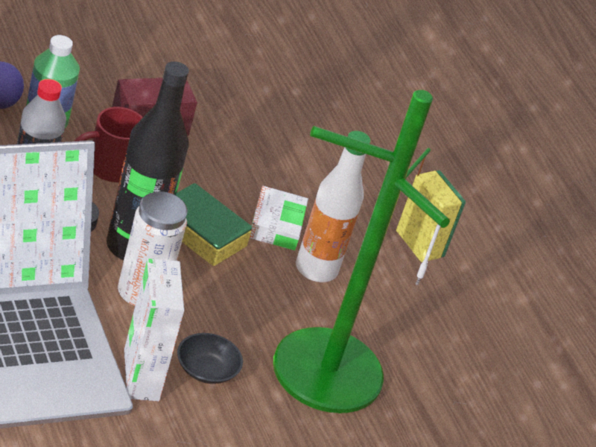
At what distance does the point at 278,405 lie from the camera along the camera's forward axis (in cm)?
259.2

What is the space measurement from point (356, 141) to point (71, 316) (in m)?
0.465

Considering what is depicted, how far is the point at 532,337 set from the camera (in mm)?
2801

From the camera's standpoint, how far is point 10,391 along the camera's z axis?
2.487 meters

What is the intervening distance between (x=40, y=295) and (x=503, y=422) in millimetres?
620

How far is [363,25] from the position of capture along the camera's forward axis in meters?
3.263

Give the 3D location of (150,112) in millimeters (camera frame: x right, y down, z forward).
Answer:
(-187, -140, 2602)

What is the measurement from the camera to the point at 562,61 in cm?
331.8

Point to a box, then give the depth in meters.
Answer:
(153, 329), 2.463 meters

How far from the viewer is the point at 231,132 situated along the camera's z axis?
2981 mm

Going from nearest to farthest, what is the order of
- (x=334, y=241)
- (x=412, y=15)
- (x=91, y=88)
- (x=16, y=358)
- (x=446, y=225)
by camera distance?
(x=446, y=225) → (x=16, y=358) → (x=334, y=241) → (x=91, y=88) → (x=412, y=15)

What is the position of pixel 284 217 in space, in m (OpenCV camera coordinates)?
(-0.019, -0.009, 2.824)

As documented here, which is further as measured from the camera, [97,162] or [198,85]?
[198,85]

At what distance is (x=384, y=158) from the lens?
2411 millimetres

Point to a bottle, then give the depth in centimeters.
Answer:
(333, 217), 270.8 centimeters

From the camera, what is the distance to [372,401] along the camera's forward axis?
8.615 feet

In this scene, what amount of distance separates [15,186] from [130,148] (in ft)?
0.525

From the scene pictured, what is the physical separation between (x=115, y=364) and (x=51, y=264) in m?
0.162
